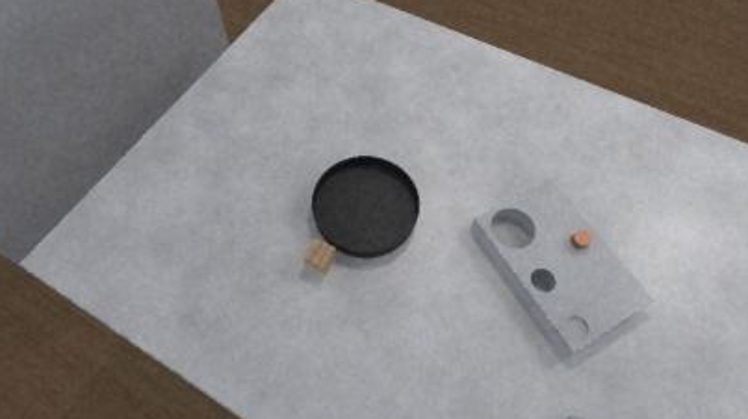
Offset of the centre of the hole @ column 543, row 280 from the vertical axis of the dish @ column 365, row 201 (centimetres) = 19.6
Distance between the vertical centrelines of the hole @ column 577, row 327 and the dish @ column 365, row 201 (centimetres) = 24.0
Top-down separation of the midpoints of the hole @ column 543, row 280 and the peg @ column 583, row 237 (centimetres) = 6.1
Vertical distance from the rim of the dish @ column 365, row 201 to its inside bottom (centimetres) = 1.7
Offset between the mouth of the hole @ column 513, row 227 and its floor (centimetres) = 2.0
